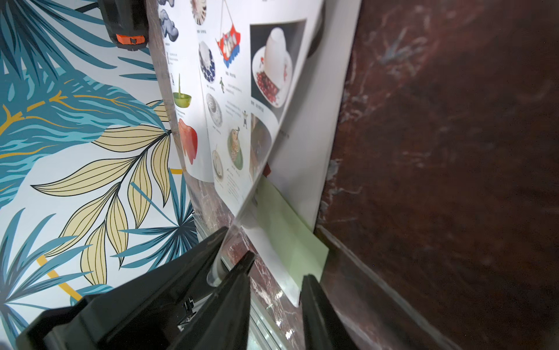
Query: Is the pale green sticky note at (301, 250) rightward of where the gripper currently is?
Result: yes
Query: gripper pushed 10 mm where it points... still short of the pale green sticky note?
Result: yes
